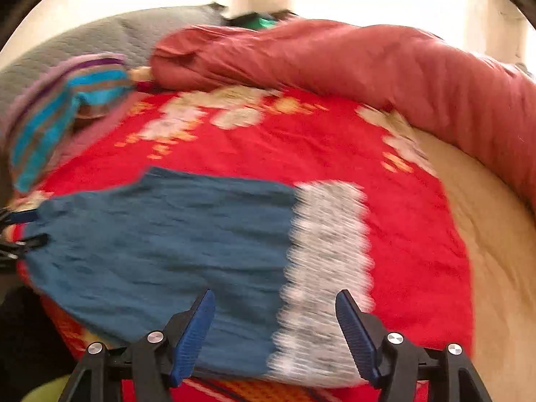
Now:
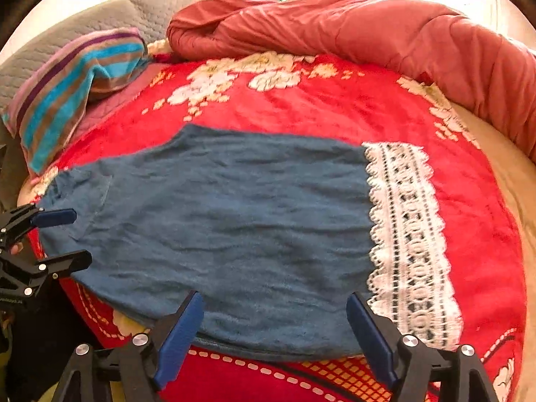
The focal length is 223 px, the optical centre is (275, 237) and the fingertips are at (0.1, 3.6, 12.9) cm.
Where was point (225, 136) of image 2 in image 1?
[181, 180]
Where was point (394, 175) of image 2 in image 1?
[322, 217]
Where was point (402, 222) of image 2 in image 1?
[320, 263]
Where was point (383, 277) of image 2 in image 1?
[292, 313]
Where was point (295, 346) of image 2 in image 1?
[213, 365]
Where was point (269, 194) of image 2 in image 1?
[209, 236]
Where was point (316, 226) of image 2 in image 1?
[242, 267]
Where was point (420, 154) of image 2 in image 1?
[355, 193]
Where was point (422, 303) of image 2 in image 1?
[328, 339]
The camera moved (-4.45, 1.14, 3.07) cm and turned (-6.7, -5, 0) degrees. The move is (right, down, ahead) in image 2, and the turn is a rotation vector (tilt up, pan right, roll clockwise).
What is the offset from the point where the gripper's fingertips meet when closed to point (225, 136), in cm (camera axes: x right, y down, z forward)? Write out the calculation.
In image 1: (181, 180)
Lens distortion: too large to triangulate
Estimated depth ≈ 25.0 cm
Right of the camera ≈ -6.1 cm
Down from the camera ≈ -12.4 cm
Offset = (right, down, depth) − fingertips = (-6.1, -12.4, 25.0) − (0.1, 3.6, 12.9) = (-6.2, -16.0, 12.1) cm
If I closed now, would that point be between the fingertips? no
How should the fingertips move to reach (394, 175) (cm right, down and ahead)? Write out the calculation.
In image 1: (322, 217)
Lens distortion: too large to triangulate
Estimated depth ≈ 18.2 cm
Right of the camera ≈ 11.1 cm
Down from the camera ≈ -5.8 cm
Offset = (right, down, depth) − fingertips = (11.1, -5.8, 18.2) − (0.1, 3.6, 12.9) = (11.0, -9.4, 5.3) cm
If I closed now, would that point be between the fingertips? no
